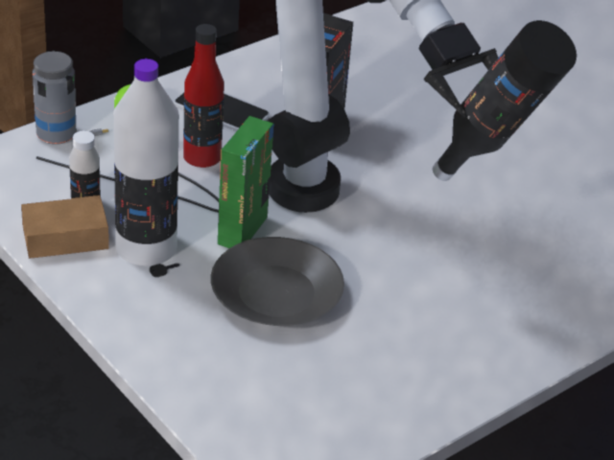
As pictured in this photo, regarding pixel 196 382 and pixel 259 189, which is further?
pixel 259 189

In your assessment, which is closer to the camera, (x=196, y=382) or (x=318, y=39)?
(x=196, y=382)

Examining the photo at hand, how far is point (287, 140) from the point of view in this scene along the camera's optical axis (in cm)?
221.6

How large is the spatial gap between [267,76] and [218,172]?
281 millimetres

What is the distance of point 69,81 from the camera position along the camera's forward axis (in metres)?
2.302

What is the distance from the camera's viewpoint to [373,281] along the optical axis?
7.120 ft

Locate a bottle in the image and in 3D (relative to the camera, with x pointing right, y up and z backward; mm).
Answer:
(84, 167), at (-319, 90, -2190)

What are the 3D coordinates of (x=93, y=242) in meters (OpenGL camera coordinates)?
(-0.304, -0.018, -2.169)

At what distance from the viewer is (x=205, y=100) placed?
226.6 cm

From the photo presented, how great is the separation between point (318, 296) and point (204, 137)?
34.2 cm

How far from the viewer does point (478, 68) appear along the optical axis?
2.612m

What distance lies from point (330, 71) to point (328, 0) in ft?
6.754

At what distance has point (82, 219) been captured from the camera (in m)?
2.165

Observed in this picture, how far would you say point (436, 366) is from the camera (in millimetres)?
2045

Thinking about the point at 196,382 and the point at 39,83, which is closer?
the point at 196,382

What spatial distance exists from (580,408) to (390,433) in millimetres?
1305

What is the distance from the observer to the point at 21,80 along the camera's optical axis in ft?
11.647

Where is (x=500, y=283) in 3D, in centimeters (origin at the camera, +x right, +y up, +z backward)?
(27.7, -7.6, -218.5)
